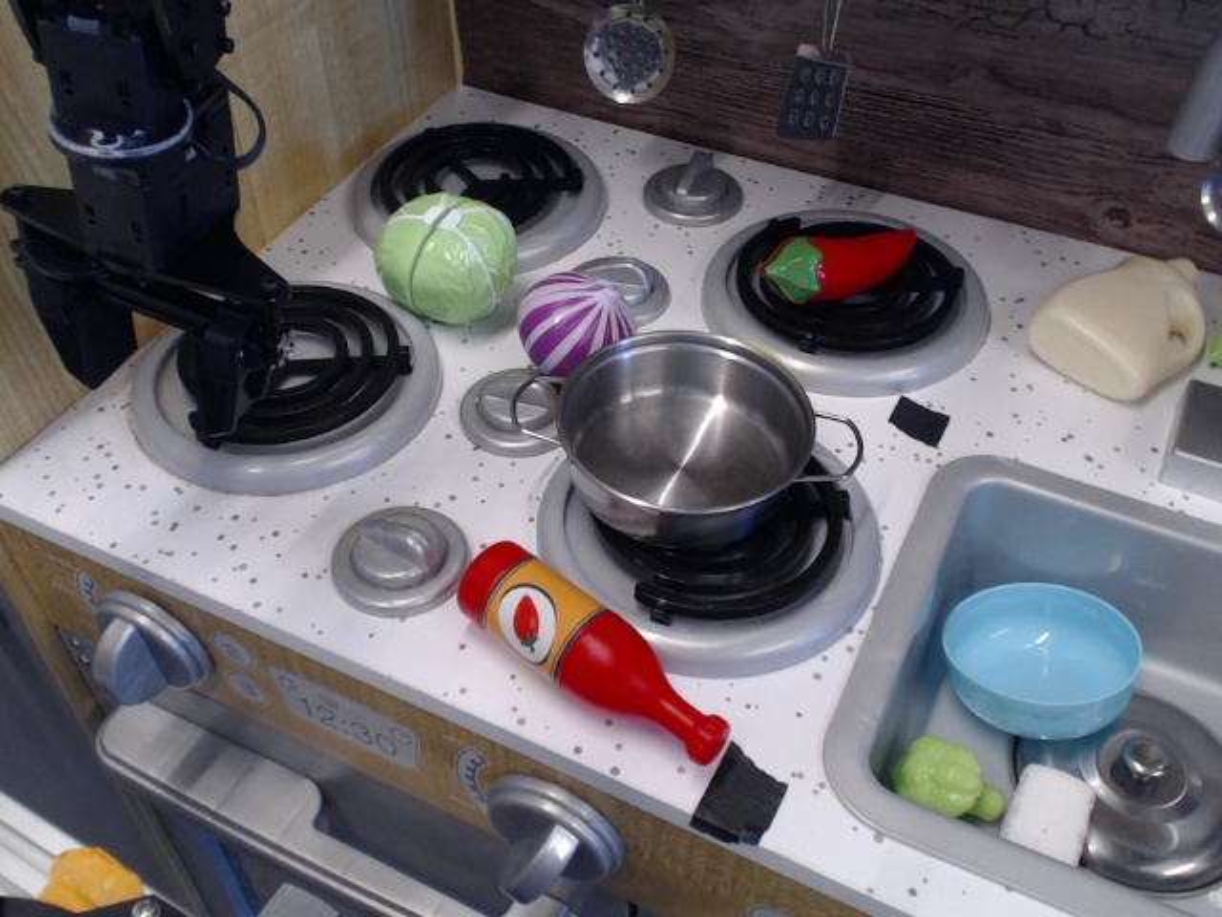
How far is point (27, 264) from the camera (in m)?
0.376
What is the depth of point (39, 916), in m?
0.253
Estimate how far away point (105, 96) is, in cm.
32.1
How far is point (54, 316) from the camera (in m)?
0.387
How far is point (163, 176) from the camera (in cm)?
34.3
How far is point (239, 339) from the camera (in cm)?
36.9
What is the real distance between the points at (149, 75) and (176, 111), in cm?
2.1
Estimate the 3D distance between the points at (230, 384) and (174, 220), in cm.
5.4
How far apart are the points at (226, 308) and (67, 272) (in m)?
0.059
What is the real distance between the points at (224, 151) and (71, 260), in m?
0.066
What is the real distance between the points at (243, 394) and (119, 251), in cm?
6.6
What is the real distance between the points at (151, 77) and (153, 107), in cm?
0.9
